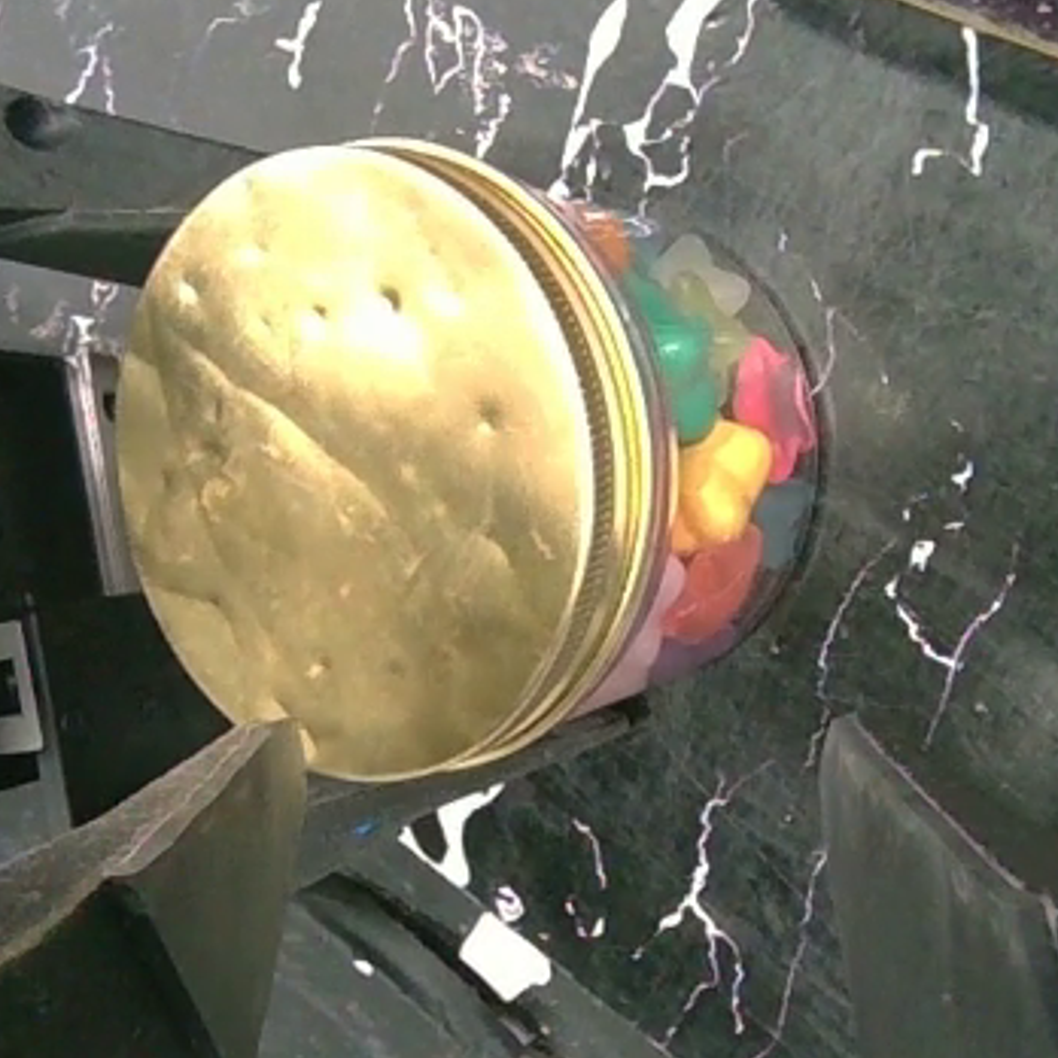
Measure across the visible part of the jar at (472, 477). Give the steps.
Real size ≈ 7.2 cm
Edge pixels: (431, 146), (507, 752)
Size in pixels = √((507 - 431)² + (752 - 146)²) = 611 px
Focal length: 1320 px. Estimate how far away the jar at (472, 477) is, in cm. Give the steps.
Distance = focal length · real size / size in pixels = 1320 · 7.2 / 611 = 15.6 cm
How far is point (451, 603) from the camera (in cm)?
15.5
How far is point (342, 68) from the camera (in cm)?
24.7
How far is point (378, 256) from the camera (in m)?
0.154
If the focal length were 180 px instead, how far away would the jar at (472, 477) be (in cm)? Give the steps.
Distance = focal length · real size / size in pixels = 180 · 7.2 / 611 = 2.1 cm
